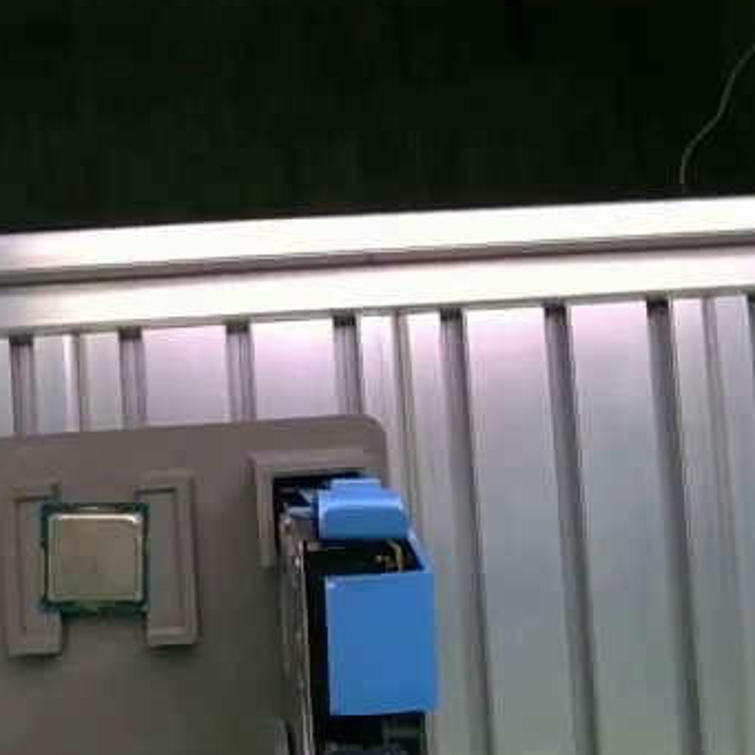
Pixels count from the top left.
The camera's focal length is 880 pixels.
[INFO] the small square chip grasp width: 34mm
